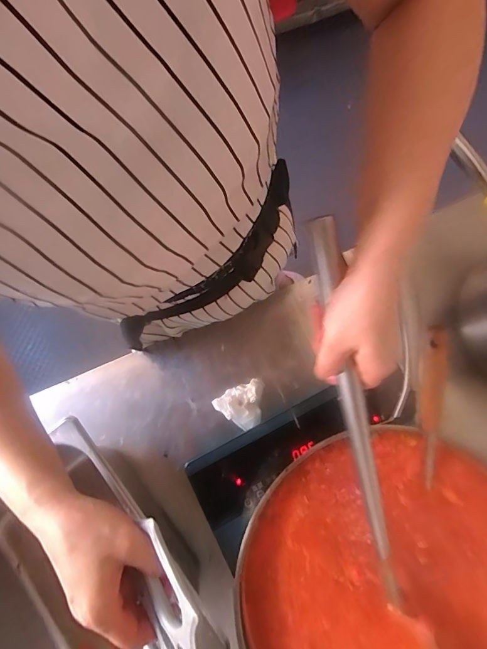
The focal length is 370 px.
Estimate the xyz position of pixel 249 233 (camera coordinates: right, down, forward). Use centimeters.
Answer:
(0.6, -8.6, 34.9)

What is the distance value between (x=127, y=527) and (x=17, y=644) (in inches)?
15.14

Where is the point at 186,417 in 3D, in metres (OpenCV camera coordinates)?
(-0.091, 0.148, 0.589)

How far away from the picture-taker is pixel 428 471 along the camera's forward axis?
0.427 meters

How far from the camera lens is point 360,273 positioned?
0.836ft

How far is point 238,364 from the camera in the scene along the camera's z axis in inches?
23.65

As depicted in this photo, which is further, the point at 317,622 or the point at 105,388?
the point at 105,388

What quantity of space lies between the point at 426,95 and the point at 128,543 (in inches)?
14.54

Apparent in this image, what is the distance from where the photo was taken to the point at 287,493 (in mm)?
424

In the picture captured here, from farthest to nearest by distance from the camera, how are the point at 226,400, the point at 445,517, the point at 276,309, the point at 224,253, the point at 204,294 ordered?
1. the point at 276,309
2. the point at 226,400
3. the point at 445,517
4. the point at 204,294
5. the point at 224,253

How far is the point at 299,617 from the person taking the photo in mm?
405

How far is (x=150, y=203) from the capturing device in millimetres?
217

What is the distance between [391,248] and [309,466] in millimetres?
290

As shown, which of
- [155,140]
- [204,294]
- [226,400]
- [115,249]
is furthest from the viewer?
[226,400]

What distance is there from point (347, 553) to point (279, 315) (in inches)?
13.76

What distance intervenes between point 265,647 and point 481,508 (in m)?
0.285

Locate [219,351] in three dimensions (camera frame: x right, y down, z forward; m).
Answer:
(-0.040, 0.045, 0.609)

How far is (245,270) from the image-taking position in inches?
15.30

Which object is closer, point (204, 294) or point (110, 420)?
point (204, 294)

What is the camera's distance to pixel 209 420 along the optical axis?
1.964 ft

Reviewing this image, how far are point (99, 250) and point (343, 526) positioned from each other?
0.395 m

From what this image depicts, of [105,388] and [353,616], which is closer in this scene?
[353,616]

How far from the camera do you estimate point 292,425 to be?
690 millimetres
